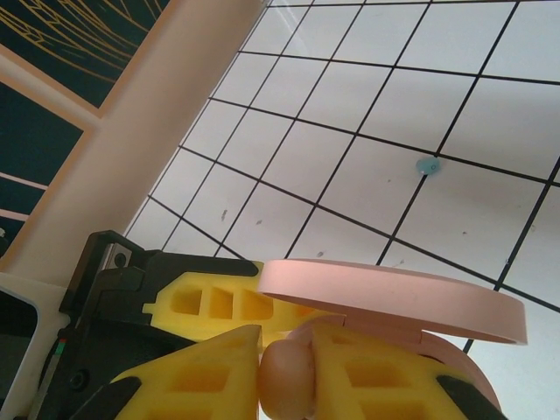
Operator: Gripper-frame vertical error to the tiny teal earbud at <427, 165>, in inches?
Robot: The up/down offset of the tiny teal earbud at <427, 165> from the tool axis, in the gripper frame, is 1.6 inches down.
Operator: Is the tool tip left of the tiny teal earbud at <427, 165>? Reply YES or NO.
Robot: YES
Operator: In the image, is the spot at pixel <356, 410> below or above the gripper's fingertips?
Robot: In the image, the spot at pixel <356, 410> is below the gripper's fingertips.
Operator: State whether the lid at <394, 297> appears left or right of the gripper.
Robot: Looks like right.
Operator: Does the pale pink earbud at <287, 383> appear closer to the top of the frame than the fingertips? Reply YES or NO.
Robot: NO.
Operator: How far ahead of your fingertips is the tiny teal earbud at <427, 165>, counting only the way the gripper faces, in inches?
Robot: 10.7 inches ahead.
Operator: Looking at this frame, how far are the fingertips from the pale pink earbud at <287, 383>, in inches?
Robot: The fingertips are 0.8 inches from the pale pink earbud at <287, 383>.
